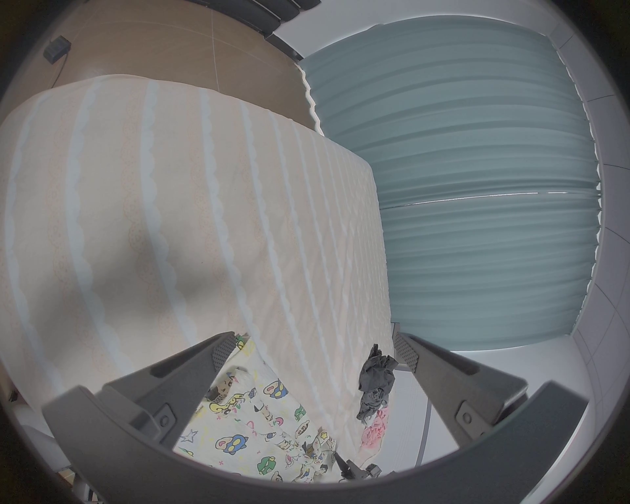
### quick check: the spot at (356,262) or the spot at (322,251) closer to cam?
the spot at (322,251)

### How much distance separates the camera from the spot at (404,129)? No need to be exact.
1069 mm

### Report the point-to-point distance between the spot at (271,196) and the spot at (356,262). No need to be exact.
426 mm

### please estimate depth for the spot at (240,280)
No need to be exact.
212 mm

### Please report the distance between the lens and the spot at (451,217). No need to be exact.
1125 mm

### When you look at this photo, can you tell me which of the two, the spot at (220,157) or the spot at (271,196), is positioned farther away from the camera that took it?
the spot at (271,196)

### How far does the spot at (240,280) sit from the spot at (220,157)? No need to be exact.
168 mm

### Not the pixel distance, the real one: how far is the spot at (451,217) from the spot at (322,251)? No need to be exact.
1324 mm

